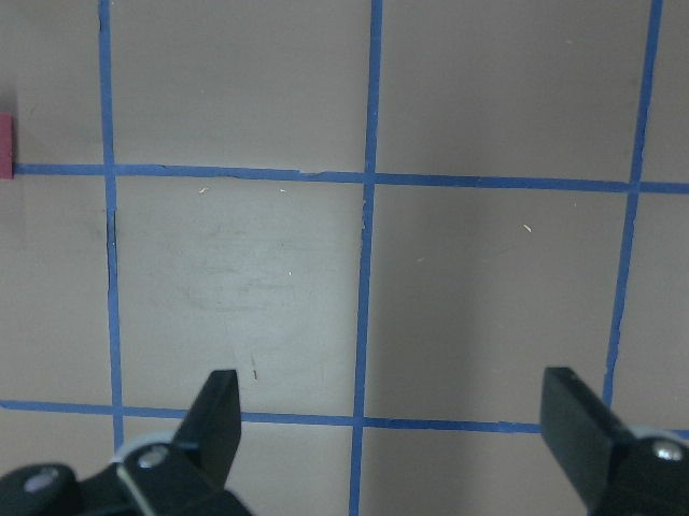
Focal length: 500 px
pixel (553, 380) depth = 13.5 cm
pixel (100, 321) depth estimate = 49.2 cm
range pixel (652, 111) to pixel (73, 305) = 56.9 cm
Distance (pixel (251, 43), pixel (171, 58)) = 7.3 cm
pixel (251, 43) depth from viewpoint = 44.6 cm
measured distance pixel (553, 380) to pixel (130, 369) = 46.2 cm
camera depth of pixel (652, 111) = 44.7 cm
